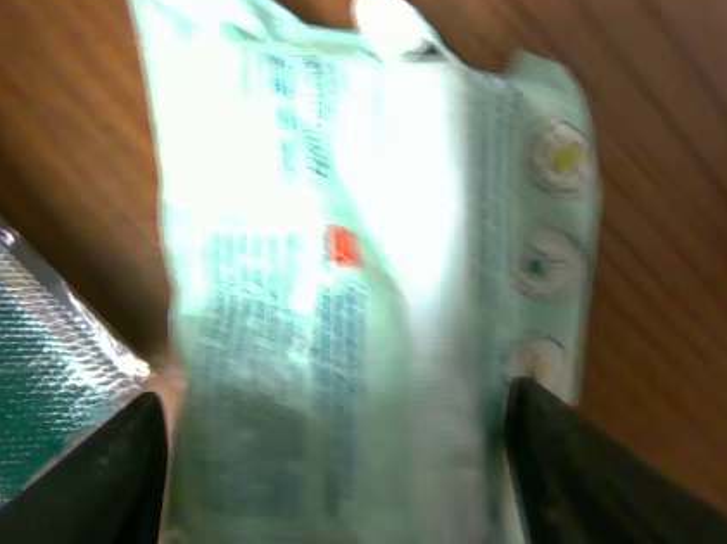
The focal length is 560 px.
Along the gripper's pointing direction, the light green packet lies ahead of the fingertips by 0.8 centimeters.
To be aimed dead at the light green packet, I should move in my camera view up.
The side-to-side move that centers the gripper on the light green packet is 0.9 centimeters to the right.
